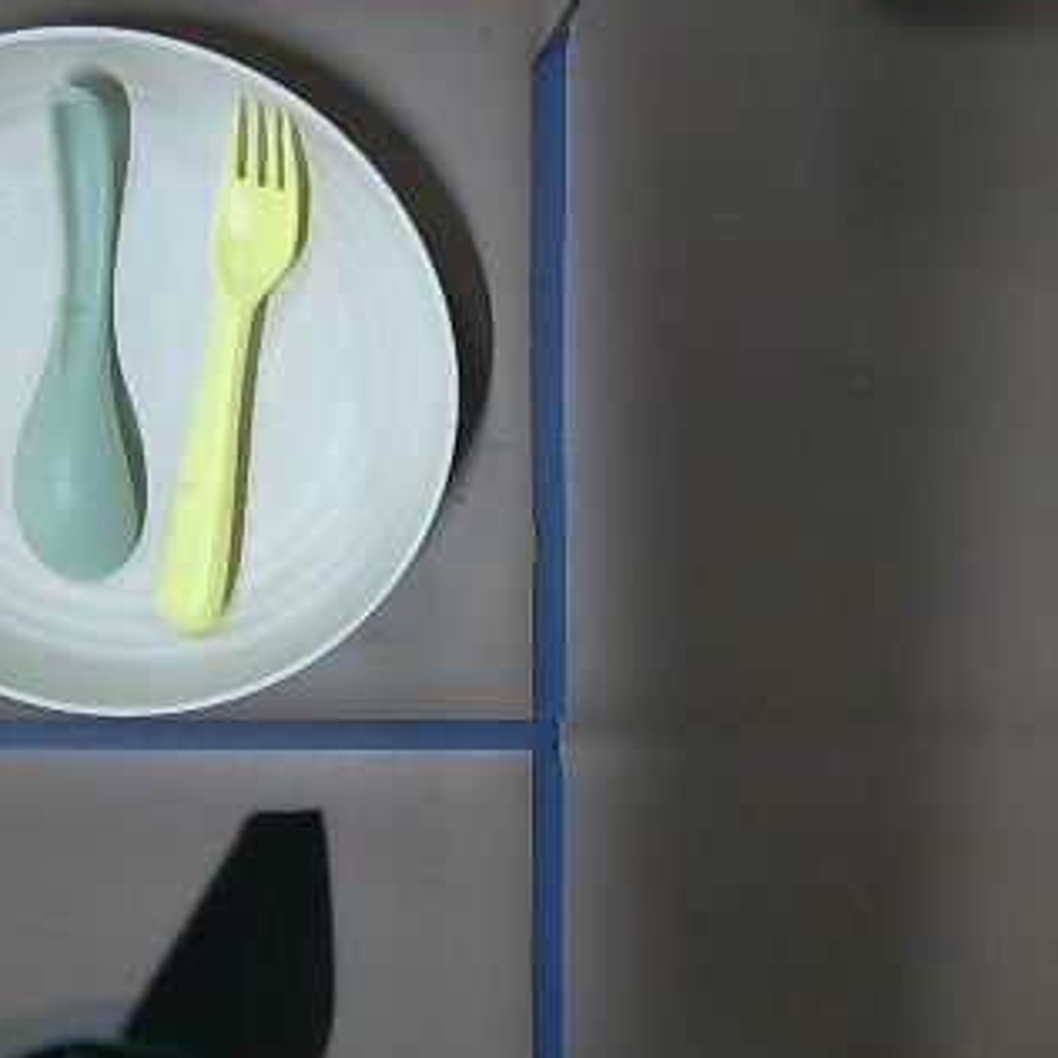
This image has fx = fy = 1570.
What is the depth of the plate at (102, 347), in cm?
47.4
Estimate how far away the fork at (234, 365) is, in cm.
47.5
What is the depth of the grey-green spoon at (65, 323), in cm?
47.3
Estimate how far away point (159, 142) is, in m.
0.45
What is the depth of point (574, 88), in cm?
44.7
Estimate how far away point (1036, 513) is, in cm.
47.9
